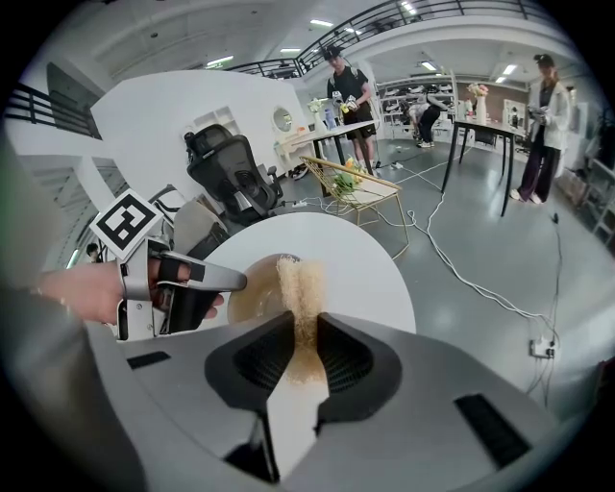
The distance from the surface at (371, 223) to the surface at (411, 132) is 3.70 m.
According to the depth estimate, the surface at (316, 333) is 0.10 m from the camera.
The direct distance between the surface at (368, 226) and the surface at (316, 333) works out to 1.24 m.
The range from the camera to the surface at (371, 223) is 1.22 m.
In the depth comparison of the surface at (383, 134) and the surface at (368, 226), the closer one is the surface at (368, 226).
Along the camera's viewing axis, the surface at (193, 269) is 0.13 m out.
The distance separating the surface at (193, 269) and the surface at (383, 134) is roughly 4.96 m.
